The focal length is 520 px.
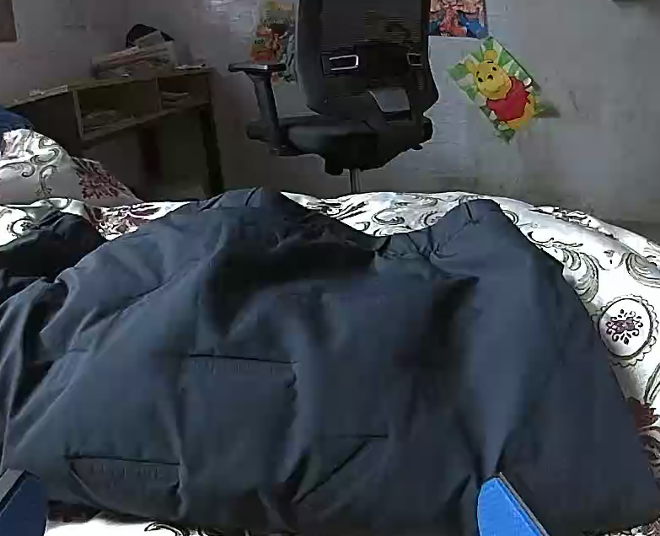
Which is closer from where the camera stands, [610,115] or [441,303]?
[441,303]

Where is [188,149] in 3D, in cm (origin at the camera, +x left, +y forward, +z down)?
(60.7, 217.7, -52.9)

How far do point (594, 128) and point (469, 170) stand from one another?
1.964 feet

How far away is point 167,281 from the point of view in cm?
32.7

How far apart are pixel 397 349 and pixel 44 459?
0.696 feet

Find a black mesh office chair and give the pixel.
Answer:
(360, 53)

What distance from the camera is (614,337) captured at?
0.377m

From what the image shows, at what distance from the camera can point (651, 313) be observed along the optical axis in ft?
1.207

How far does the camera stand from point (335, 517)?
240 millimetres

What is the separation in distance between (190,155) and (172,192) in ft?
1.311

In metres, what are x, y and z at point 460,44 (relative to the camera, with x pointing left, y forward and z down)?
(-0.542, 1.913, -0.904)

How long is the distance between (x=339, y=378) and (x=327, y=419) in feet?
0.082

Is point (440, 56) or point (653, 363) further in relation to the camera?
point (440, 56)

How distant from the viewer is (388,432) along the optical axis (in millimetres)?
251

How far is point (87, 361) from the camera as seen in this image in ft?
0.900

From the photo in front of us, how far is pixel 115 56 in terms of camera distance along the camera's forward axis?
1.722m

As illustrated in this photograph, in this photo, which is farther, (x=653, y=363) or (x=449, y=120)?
(x=449, y=120)

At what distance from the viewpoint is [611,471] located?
0.800 ft
